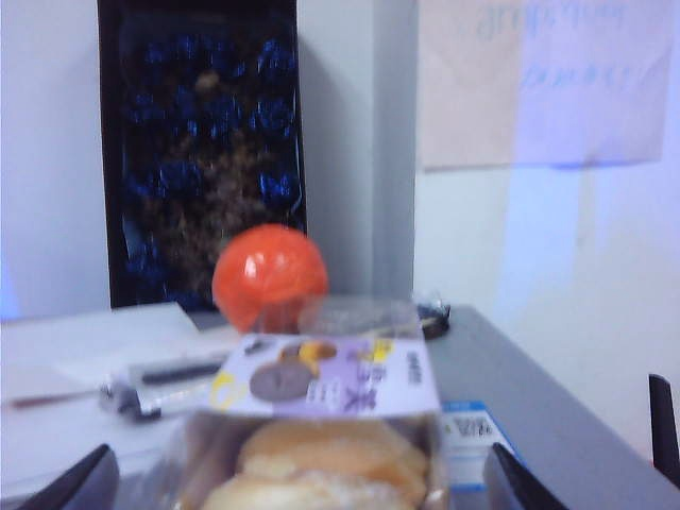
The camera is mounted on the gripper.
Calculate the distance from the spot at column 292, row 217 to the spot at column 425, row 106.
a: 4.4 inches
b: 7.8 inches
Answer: b
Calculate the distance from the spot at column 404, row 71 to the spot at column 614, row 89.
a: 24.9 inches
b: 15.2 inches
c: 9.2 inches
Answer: c
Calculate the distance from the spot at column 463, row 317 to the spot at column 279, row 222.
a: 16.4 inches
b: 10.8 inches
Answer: b
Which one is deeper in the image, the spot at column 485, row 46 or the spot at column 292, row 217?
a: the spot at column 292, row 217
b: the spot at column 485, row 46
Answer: a
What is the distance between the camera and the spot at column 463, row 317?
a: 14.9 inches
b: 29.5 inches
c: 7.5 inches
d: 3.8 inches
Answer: a
